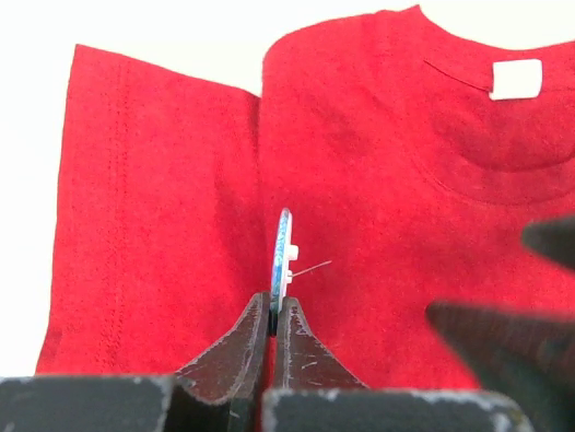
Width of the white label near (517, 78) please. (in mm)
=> 21
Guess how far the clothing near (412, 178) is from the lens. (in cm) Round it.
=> 24
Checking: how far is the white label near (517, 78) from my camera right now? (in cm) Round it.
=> 25
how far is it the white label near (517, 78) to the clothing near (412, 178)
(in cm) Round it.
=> 9
